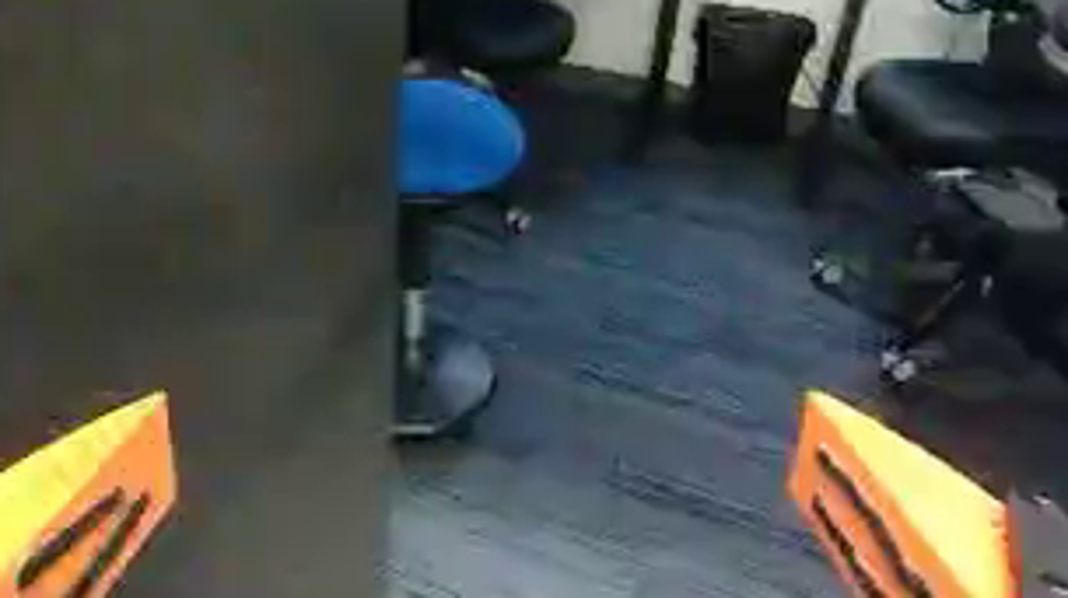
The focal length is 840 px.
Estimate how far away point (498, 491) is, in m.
1.383
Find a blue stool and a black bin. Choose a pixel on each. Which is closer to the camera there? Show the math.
Blue stool: pixel (460, 141), depth ≈ 122.9 cm
Black bin: pixel (758, 50), depth ≈ 264.4 cm
Compare the depths: 122.9 < 264.4
Closer to the camera: blue stool
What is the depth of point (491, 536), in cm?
130.0
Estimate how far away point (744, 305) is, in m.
1.913
